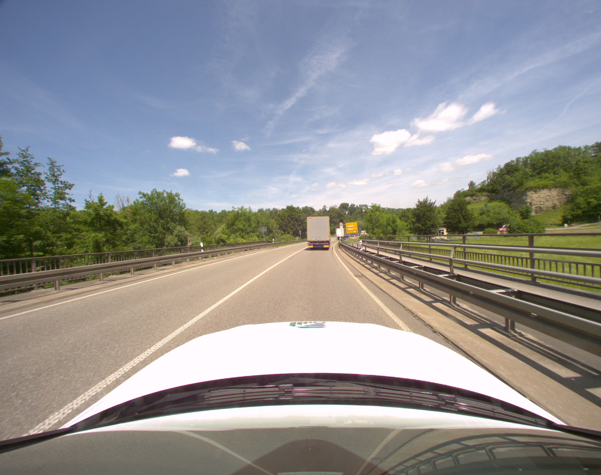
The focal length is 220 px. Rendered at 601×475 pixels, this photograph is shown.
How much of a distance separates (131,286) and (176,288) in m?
1.87

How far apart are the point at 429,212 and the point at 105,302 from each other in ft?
235

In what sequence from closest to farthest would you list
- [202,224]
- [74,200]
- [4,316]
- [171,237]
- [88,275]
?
[4,316] < [88,275] < [74,200] < [171,237] < [202,224]

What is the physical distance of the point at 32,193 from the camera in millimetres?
17019

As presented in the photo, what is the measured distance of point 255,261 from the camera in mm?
14561

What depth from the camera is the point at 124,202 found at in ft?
150

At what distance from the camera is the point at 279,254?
20875 millimetres

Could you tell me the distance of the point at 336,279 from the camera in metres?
8.19

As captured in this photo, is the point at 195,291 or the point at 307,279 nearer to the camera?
the point at 195,291

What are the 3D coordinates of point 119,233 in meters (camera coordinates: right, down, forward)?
(-17.19, -0.25, 20.85)

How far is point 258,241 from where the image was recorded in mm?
29892

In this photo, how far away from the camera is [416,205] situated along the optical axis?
6880 centimetres

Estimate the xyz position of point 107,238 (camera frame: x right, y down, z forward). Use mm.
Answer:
(-14764, 178, 16842)

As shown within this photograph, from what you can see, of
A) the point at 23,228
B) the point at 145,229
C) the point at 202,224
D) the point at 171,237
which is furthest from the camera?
the point at 202,224

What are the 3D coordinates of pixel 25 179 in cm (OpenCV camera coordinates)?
(-2107, -424, 1700)

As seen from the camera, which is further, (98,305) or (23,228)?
(23,228)

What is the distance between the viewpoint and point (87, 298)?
5.83 m

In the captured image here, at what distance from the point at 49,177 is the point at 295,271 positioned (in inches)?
866

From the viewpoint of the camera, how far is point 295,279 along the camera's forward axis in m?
8.19

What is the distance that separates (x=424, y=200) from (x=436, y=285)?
72.6 m

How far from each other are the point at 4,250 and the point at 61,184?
21.5ft

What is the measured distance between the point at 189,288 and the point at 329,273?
523 centimetres

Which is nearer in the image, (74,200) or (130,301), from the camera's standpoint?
(130,301)
